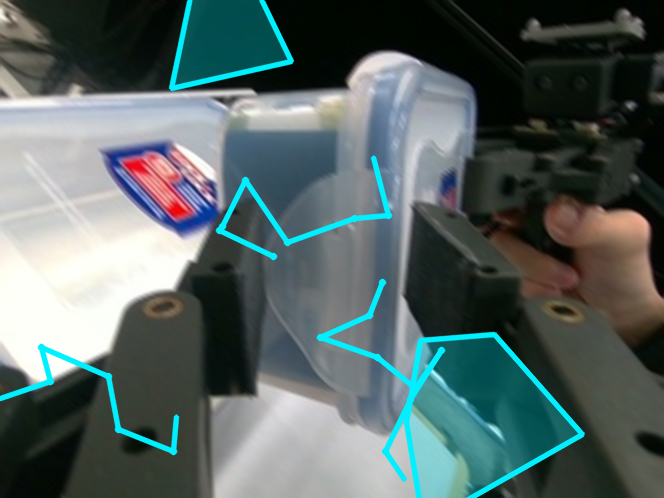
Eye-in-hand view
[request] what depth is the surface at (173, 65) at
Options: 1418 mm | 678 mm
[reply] 1418 mm
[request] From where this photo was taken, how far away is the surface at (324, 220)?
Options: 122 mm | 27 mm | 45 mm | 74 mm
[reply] 122 mm
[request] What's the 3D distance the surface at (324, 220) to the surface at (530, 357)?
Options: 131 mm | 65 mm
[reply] 65 mm
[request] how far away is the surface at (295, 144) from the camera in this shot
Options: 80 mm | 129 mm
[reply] 129 mm
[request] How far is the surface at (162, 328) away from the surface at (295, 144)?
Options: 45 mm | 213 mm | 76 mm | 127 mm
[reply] 76 mm
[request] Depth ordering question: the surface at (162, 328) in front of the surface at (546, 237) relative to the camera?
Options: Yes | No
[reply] Yes
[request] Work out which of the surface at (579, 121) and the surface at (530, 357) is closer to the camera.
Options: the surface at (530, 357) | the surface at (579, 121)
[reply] the surface at (530, 357)
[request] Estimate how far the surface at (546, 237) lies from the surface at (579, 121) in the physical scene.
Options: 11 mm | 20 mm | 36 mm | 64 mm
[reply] 64 mm
